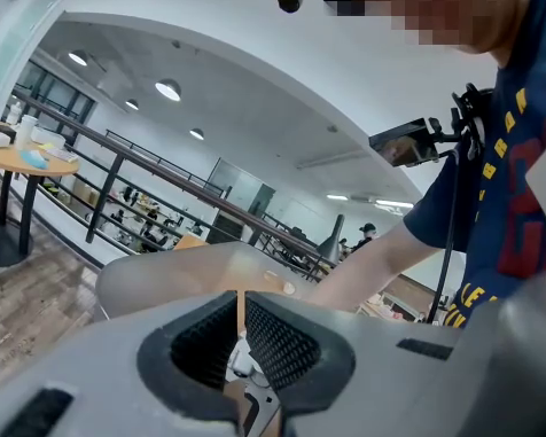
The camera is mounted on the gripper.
<question>The spot at (372, 131) is it farther from camera than the spot at (358, 151)?</question>
<answer>nope</answer>
<question>Straight-line distance, the spot at (368, 88) to the spot at (258, 319)?</question>
<answer>Around 2.13 m, point to point.</answer>
<question>From the camera's viewpoint, is the spot at (356, 137) closer in than the spot at (327, 141)?</question>
<answer>yep</answer>
<question>What is the depth value of the spot at (258, 319)?</question>
<answer>Depth: 0.10 m.</answer>
<question>what depth is the spot at (248, 219) at</question>
<answer>That's 1.33 m.</answer>
<question>Estimate how far from the lens the spot at (368, 88) is.</question>
<answer>I'd estimate 1.41 m.</answer>
<question>Any idea how far the spot at (356, 137) is from the spot at (372, 131)?</question>
<answer>Just about 0.16 m.</answer>
<question>Judging from the image, how far is the spot at (248, 219) from the spot at (327, 141)?</question>
<answer>Around 3.81 m, point to point.</answer>
